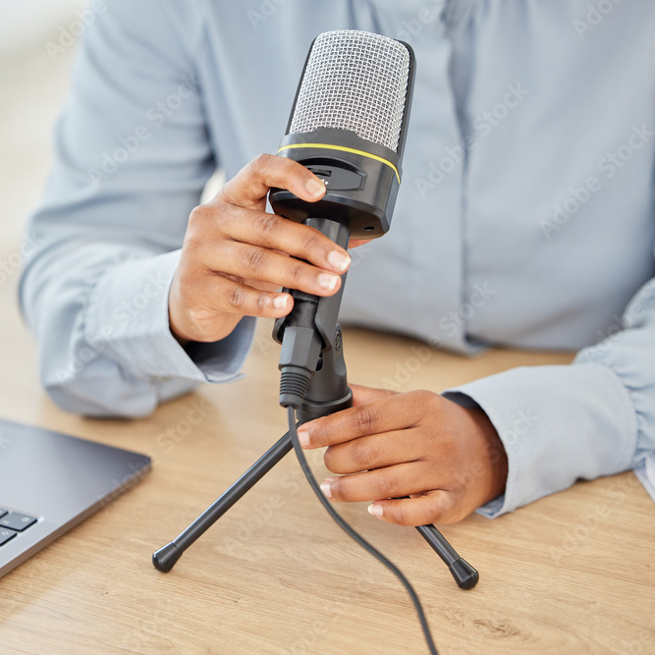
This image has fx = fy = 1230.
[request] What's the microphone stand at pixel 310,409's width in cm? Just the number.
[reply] 16.3
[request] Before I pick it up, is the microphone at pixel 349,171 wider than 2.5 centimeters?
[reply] Yep
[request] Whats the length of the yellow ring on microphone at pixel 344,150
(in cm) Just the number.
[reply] 5.4
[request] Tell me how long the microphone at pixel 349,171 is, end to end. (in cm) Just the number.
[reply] 17.6
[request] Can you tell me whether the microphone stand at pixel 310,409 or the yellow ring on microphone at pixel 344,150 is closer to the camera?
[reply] yellow ring on microphone
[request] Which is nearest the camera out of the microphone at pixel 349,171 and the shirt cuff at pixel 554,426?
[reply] microphone
